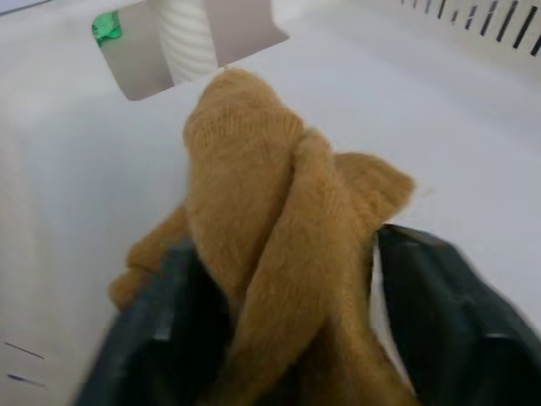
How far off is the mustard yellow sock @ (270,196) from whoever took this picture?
About 0.073 meters.
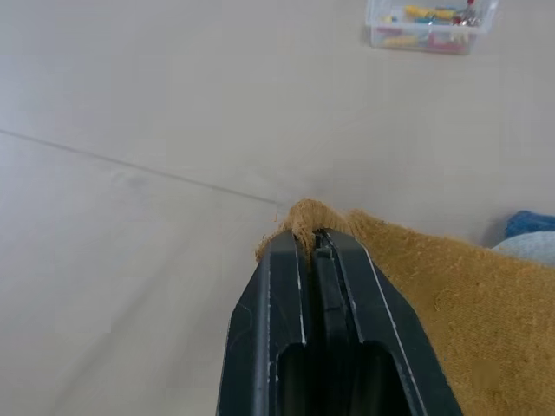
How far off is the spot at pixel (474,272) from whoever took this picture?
About 0.103 meters.
